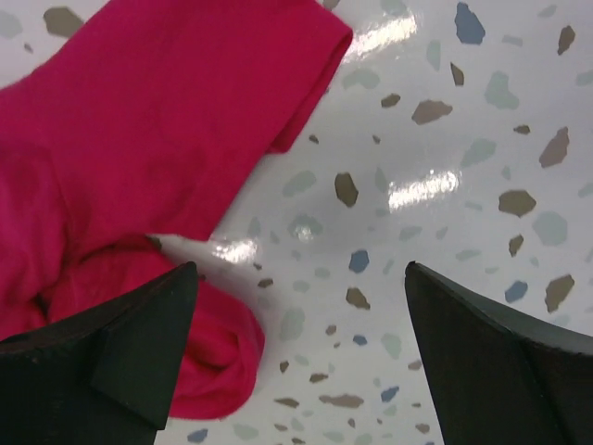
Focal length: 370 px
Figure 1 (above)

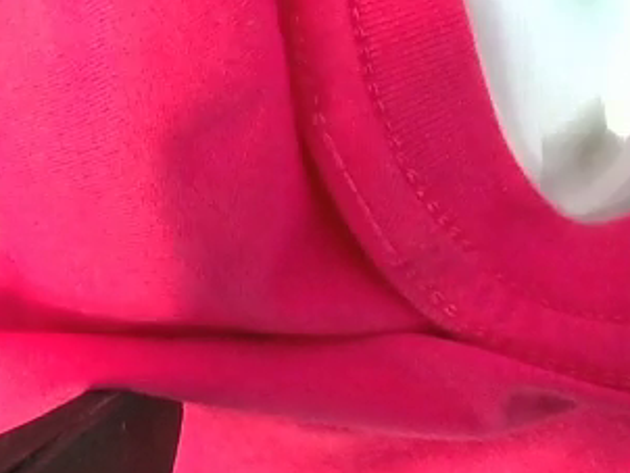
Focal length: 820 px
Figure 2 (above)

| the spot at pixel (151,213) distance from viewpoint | 12 cm |
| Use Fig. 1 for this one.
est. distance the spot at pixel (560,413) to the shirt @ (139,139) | 20 cm |
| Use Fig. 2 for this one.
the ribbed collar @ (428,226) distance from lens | 12 cm |
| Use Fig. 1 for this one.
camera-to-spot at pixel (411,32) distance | 18 cm |
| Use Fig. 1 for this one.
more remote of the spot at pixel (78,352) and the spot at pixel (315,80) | The spot at pixel (315,80) |
